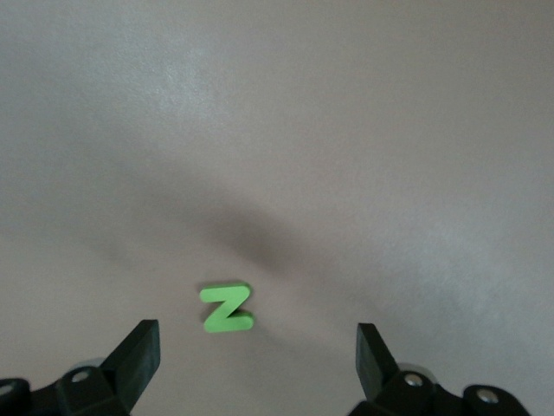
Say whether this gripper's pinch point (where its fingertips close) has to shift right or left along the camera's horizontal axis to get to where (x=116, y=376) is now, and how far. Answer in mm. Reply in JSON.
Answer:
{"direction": "left", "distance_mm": 46}

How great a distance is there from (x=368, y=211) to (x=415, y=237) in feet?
0.117

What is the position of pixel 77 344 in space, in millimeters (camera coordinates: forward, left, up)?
(227, 138, -91)

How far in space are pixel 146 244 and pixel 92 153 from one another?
6.7 centimetres

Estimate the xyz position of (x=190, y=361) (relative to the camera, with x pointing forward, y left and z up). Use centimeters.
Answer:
(22.8, 6.1, -10.3)

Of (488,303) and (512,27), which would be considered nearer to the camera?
(512,27)

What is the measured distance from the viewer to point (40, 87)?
208mm

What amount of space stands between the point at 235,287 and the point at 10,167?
0.164 metres

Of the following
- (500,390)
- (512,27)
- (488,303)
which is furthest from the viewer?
(488,303)

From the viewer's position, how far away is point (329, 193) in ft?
0.702

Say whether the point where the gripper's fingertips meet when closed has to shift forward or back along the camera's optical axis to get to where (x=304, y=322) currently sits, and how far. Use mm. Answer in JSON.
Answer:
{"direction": "forward", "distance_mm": 60}

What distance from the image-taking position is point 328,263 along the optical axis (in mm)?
219

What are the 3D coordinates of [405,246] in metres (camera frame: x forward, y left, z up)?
(0.218, -0.082, -0.023)

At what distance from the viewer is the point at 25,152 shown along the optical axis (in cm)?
21.2

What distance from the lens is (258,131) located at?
8.25 inches

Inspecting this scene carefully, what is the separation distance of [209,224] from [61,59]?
0.449 ft

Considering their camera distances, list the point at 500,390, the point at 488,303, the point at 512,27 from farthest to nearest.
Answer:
the point at 488,303, the point at 512,27, the point at 500,390

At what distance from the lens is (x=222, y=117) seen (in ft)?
0.685

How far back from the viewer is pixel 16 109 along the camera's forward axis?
0.209 metres

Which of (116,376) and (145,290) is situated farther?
(145,290)

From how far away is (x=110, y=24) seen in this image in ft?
0.665

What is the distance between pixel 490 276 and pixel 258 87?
19.4 centimetres

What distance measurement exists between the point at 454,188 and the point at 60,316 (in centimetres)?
27.4

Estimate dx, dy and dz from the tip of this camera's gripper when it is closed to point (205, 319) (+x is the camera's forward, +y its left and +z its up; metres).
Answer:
(0.060, 0.039, -0.010)

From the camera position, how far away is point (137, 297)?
223mm

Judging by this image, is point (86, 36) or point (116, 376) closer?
point (116, 376)

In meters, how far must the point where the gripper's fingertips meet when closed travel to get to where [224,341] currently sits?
0.072
